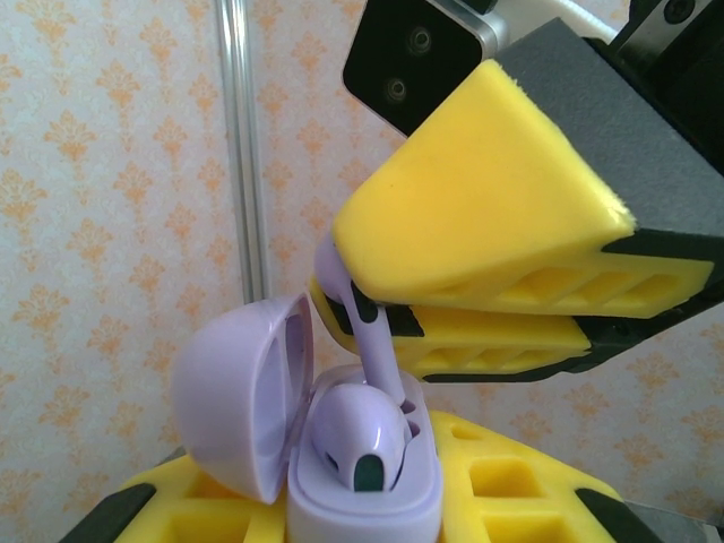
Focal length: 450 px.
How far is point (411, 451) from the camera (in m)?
0.06
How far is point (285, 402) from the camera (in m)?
0.07
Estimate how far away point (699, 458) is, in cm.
58.3
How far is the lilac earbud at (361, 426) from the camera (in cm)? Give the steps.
Real size ~ 1.2 cm
Edge pixels: (343, 483), (374, 388)
Apparent size = sqrt((374 - 343)**2 + (483 - 388)**2) = 100 px
Depth = focal length * real size / apparent size = 450 * 1.2 / 100 = 5.4 cm
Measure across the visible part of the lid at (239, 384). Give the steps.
Real size ~ 2.7 cm
Edge pixels: (213, 477), (263, 300)
Apparent size = sqrt((263 - 213)**2 + (477 - 300)**2) = 184 px
